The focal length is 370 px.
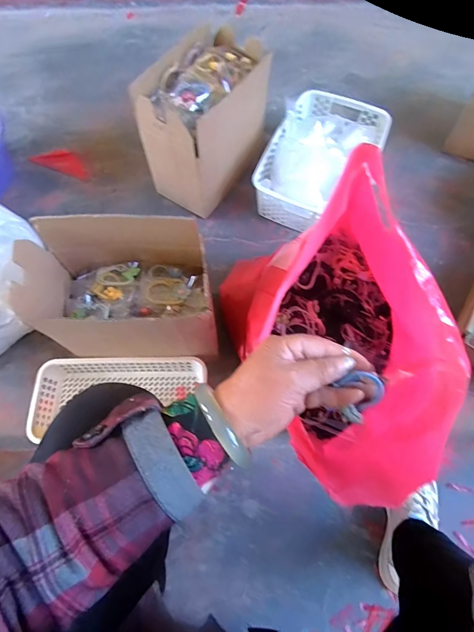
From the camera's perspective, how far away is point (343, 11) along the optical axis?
42.42 inches

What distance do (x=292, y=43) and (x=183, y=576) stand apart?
1.30 metres

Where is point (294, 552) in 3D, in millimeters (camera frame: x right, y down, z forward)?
(107, 434, 681)

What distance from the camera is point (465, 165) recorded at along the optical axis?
2.718 feet

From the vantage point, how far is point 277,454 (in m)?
0.76

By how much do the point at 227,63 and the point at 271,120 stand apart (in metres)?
0.23

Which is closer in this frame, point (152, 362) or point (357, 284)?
point (357, 284)

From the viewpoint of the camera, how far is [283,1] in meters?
1.07

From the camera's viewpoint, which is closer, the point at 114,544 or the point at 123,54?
the point at 114,544

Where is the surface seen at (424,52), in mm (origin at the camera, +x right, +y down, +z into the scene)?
(510, -714, 1004)

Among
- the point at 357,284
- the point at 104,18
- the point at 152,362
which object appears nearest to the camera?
the point at 357,284

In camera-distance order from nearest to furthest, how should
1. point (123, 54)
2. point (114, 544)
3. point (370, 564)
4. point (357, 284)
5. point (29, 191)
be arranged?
point (114, 544) < point (357, 284) < point (370, 564) < point (29, 191) < point (123, 54)

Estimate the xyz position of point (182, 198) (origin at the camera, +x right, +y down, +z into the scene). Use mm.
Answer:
(-108, -231, 727)

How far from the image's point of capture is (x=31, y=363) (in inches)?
25.19

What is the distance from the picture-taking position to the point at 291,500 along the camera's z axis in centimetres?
71.0

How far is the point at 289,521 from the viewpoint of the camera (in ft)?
2.28

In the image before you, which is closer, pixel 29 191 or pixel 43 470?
pixel 43 470

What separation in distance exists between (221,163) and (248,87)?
0.423 ft

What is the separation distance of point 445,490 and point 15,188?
3.512 feet

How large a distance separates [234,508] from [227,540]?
53mm

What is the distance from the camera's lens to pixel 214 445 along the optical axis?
27.3 centimetres

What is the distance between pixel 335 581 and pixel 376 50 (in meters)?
1.26

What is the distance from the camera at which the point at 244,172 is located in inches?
30.80
